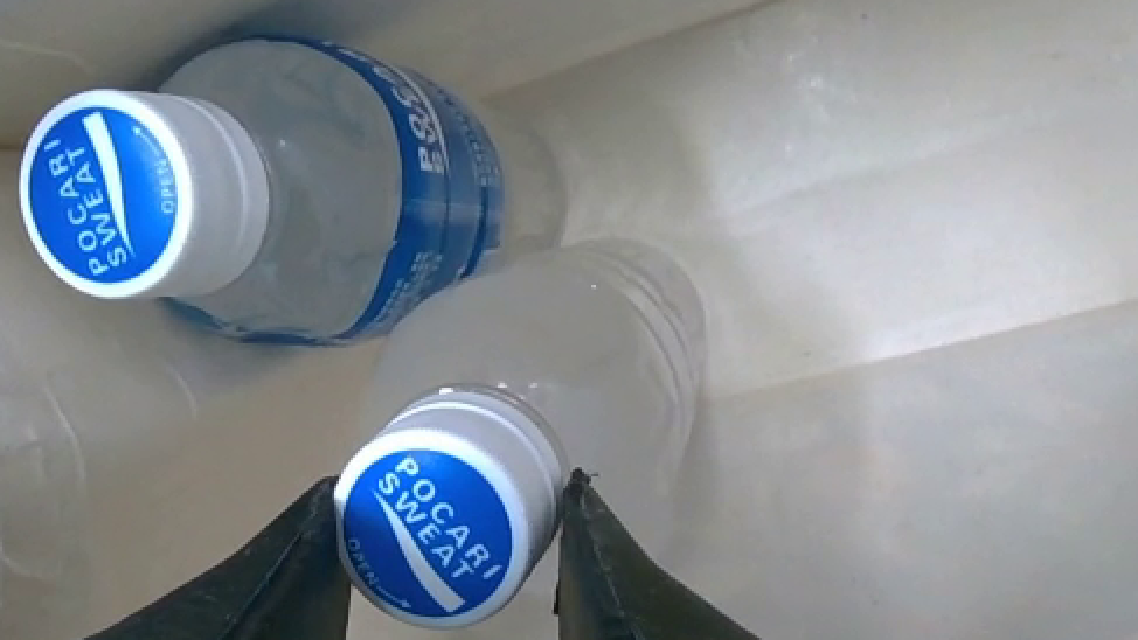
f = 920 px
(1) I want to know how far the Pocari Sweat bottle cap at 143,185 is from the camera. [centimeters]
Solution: 12.7 centimeters
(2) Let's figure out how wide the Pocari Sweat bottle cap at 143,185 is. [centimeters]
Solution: 3.5 centimeters
